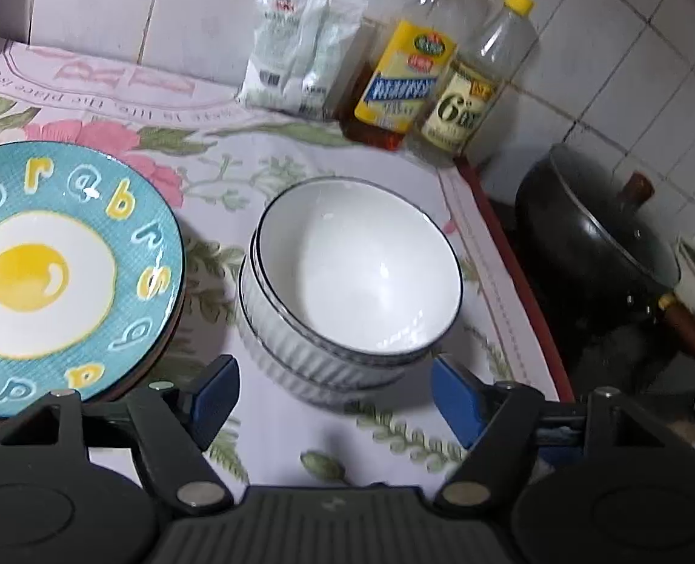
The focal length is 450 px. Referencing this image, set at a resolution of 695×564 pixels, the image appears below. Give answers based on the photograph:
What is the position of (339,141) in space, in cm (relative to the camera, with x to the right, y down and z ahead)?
(-0.9, -16.0, 49.7)

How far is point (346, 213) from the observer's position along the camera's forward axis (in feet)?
0.932

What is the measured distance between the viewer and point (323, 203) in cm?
27.5

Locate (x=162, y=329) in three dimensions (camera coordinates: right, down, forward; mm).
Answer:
(-95, 25, 220)

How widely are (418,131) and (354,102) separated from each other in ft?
0.300

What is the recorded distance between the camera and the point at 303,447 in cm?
26.3

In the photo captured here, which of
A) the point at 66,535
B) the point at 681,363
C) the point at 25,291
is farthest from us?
the point at 681,363

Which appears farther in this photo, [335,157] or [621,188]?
[621,188]

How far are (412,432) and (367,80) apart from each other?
386 millimetres

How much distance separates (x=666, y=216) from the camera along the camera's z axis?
0.817 meters

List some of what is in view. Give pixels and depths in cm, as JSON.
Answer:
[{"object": "top plate", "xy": [29, 272], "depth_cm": 22.4}]

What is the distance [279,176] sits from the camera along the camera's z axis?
1.353 feet

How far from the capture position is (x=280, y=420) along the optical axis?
0.268m

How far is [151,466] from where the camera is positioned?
68mm

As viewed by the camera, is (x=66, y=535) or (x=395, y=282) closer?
(x=66, y=535)

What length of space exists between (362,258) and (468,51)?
1.089 ft

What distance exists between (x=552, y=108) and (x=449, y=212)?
0.858 feet

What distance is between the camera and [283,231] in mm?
262
